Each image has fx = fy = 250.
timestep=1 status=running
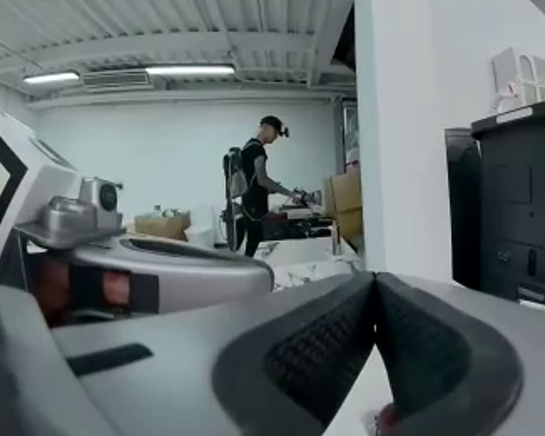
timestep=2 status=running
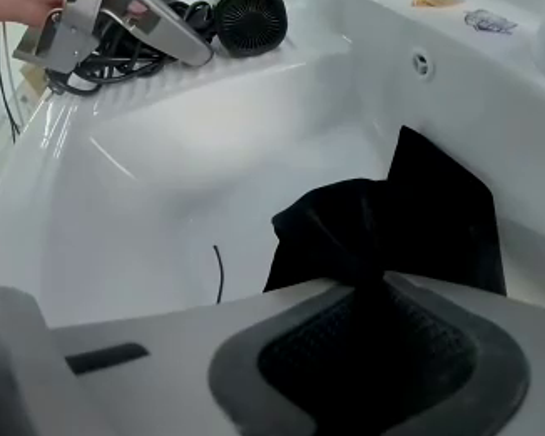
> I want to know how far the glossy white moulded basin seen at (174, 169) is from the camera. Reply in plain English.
The glossy white moulded basin seen at (174, 169) appears at a camera distance of 27 centimeters.
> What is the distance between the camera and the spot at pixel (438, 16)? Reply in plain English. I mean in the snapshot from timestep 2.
From the lens, the spot at pixel (438, 16) is about 11 centimeters away.
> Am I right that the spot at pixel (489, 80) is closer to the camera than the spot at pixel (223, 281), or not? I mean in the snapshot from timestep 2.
Yep
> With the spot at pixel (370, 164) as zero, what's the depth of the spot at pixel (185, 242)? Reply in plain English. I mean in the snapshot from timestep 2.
Taking the spot at pixel (370, 164) as the reference, the spot at pixel (185, 242) is farther away by 4 centimeters.
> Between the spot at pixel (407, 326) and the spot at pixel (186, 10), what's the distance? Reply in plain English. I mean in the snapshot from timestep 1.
Between the spot at pixel (407, 326) and the spot at pixel (186, 10), the distance is 316 centimeters.
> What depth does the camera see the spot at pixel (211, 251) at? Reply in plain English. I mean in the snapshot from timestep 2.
The spot at pixel (211, 251) is at a depth of 27 centimeters.
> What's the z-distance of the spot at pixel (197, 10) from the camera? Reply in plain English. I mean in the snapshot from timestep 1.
The camera is separated from the spot at pixel (197, 10) by 216 centimeters.
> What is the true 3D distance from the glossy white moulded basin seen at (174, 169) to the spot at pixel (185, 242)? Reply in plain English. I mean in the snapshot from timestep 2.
In the real scene, the glossy white moulded basin seen at (174, 169) and the spot at pixel (185, 242) are separated by 7 centimeters, point to point.
